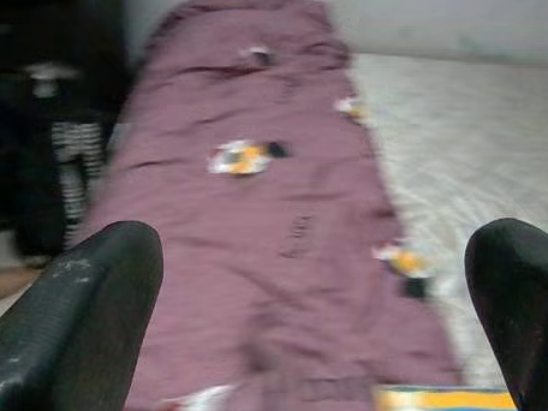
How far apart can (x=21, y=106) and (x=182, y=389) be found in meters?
0.864

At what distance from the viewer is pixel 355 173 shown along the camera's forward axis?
777 millimetres

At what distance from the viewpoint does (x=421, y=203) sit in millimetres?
757

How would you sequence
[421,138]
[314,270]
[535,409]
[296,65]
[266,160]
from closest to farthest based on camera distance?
[535,409], [314,270], [266,160], [421,138], [296,65]

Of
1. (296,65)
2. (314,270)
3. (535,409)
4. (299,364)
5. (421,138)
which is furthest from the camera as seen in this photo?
(296,65)

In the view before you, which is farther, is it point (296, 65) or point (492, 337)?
point (296, 65)

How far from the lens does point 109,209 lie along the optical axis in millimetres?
693

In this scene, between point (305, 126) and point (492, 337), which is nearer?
point (492, 337)

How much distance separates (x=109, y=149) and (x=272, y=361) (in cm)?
81.7

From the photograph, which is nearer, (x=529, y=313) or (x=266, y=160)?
(x=529, y=313)

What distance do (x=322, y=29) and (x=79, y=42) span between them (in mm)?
572

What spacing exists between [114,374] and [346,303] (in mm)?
476

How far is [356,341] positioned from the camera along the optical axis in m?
0.469

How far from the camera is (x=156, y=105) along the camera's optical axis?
92.4 cm

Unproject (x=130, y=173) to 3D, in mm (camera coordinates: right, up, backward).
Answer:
(-221, 49, -764)

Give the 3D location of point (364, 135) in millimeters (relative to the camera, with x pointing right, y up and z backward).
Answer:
(166, 129, -904)

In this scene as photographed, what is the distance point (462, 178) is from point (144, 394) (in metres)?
0.628

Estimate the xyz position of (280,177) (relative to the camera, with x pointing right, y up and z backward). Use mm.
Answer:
(10, 43, -759)

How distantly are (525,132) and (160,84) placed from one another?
753 millimetres

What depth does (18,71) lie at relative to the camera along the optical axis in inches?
40.33

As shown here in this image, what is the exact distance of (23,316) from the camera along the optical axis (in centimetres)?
6.3

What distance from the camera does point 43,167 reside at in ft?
3.546

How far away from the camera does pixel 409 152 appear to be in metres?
0.897
